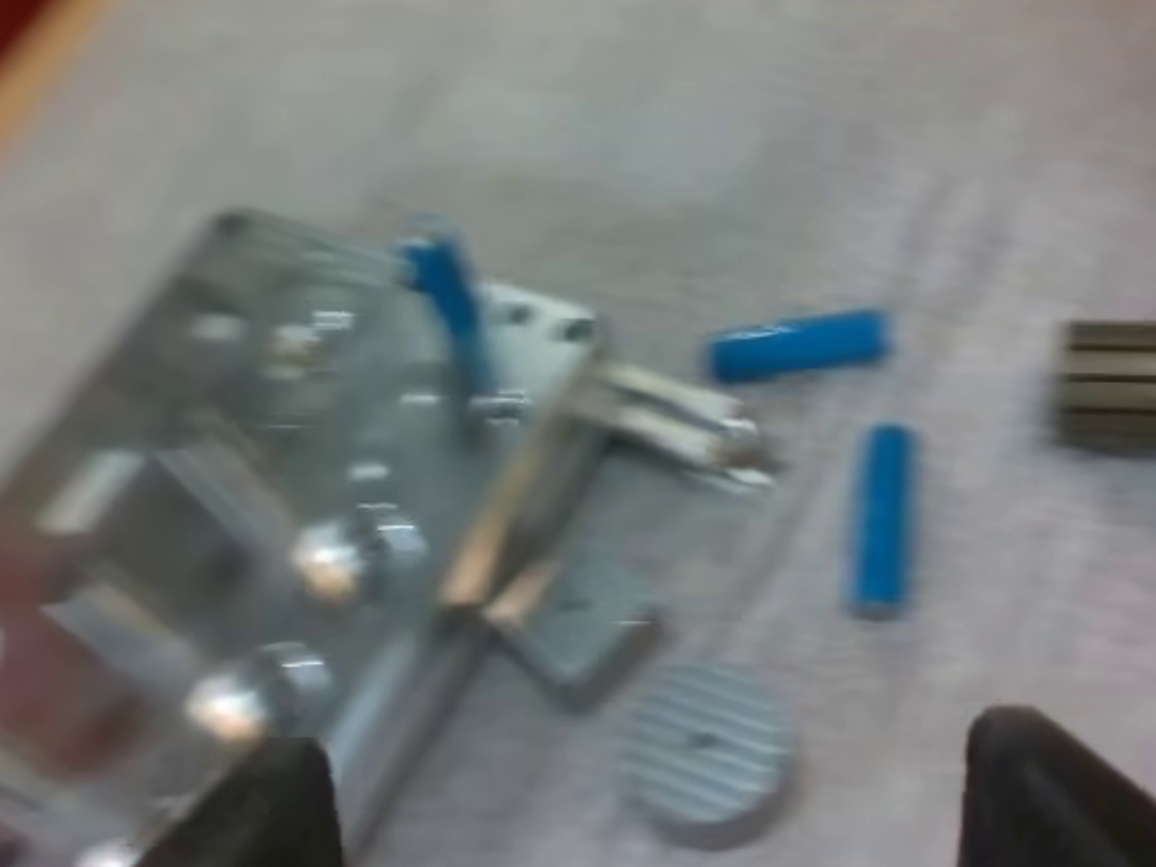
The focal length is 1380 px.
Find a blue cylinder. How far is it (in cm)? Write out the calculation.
Location: (758, 351)
Endpoints: (706, 360), (886, 332)
Span in the image = sqrt((886 - 706)^2 + (360 - 332)^2) = 182 px
Actual span: about 6.4 cm
Distance = focal length * actual span / span in the image = 1380 * 6.4 / 182 = 48.5 cm
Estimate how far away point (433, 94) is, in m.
0.64
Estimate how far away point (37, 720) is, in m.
0.44
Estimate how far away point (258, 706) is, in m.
0.42
